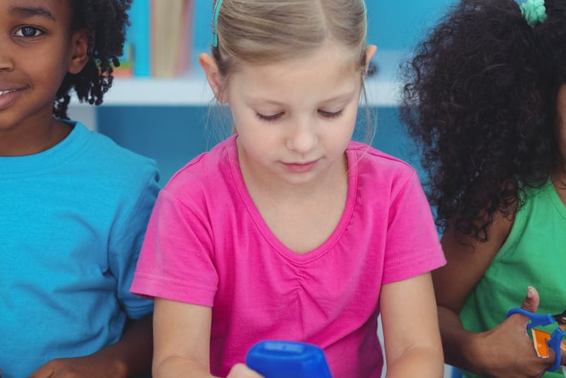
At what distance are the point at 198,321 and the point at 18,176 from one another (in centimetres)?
31

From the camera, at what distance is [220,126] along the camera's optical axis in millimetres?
1089

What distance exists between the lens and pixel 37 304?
3.47 ft

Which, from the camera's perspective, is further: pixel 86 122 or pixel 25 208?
pixel 86 122

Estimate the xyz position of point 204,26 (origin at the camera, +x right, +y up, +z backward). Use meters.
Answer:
(-0.19, 0.39, -2.16)

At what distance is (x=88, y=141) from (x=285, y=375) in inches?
23.7

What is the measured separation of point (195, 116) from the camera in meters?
2.23

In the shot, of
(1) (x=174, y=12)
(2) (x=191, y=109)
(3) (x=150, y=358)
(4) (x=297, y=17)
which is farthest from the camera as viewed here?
(2) (x=191, y=109)

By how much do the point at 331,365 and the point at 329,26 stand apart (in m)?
0.38

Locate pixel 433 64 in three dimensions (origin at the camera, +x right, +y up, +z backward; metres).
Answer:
(0.20, 0.16, -1.18)

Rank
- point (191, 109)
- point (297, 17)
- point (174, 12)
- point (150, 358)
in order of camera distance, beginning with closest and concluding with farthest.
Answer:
point (297, 17), point (150, 358), point (174, 12), point (191, 109)

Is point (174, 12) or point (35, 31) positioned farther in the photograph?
point (174, 12)

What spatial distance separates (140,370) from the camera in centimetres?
104

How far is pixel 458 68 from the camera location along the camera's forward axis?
44.8 inches

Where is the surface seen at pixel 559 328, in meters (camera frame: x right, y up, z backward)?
(0.29, -0.14, -0.94)

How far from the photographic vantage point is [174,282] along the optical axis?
941mm

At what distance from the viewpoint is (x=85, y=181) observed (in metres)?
1.09

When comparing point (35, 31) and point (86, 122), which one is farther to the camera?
point (86, 122)

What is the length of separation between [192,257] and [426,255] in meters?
0.25

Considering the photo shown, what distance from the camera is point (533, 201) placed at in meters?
1.16

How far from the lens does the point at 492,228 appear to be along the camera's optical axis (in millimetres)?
1143

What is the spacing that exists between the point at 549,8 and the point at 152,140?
1308 mm

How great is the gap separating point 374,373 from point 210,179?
0.30 m
